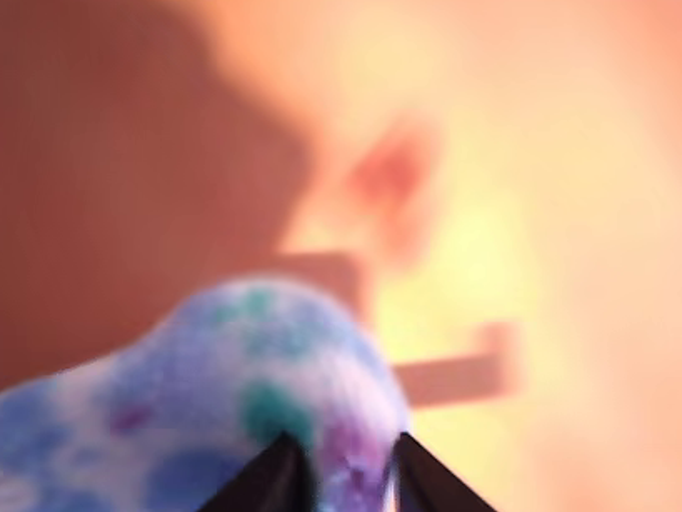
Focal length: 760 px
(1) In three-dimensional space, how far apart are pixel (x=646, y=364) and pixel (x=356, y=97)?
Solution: 11.6 centimeters
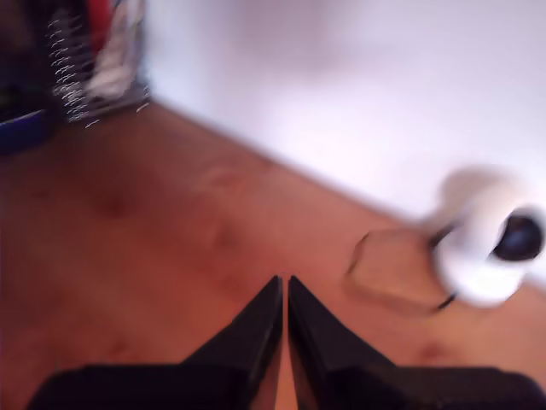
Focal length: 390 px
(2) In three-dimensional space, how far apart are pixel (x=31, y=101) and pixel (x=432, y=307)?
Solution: 60.9 centimeters
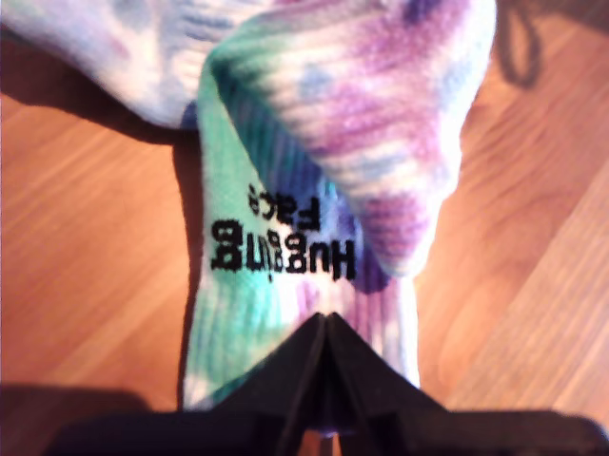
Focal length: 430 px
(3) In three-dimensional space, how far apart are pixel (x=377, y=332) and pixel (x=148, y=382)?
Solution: 6.3 centimeters
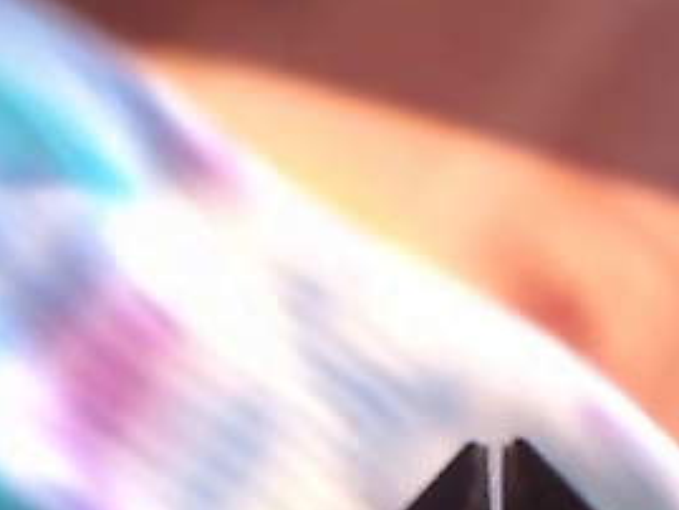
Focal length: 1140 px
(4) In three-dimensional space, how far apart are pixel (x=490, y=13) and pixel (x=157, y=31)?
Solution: 6.5 centimeters
